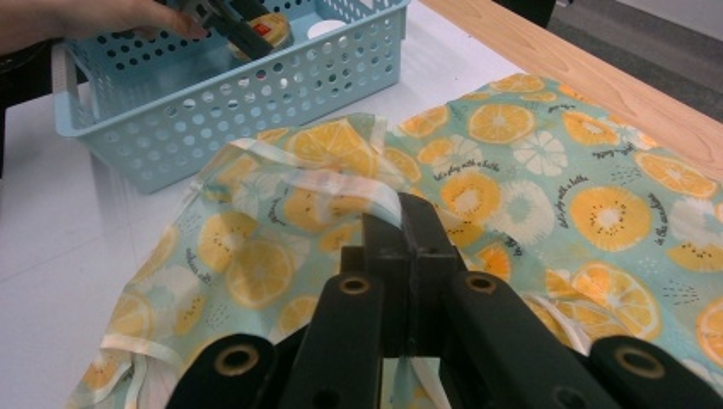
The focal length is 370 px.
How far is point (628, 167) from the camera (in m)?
0.259
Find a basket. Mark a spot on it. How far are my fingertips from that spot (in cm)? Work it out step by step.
Where the fingertips would meet: pixel (390, 225), depth ≈ 11.2 cm
Basket: pixel (176, 99), depth ≈ 27.0 cm
Ahead = object depth - fingertip depth = 27.0 - 11.2 = 15.8 cm
Right of the fingertips ≈ -14.4 cm
Down from the fingertips ≈ -8.3 cm
Straight-line distance = sqrt(ahead^2 + right^2 + down^2) = sqrt(15.8^2 + (-14.4)^2 + (-8.3)^2) = 22.9 cm
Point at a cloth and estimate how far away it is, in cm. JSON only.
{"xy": [580, 215], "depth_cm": 24.9}
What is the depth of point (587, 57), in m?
0.401
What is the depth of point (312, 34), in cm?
33.8
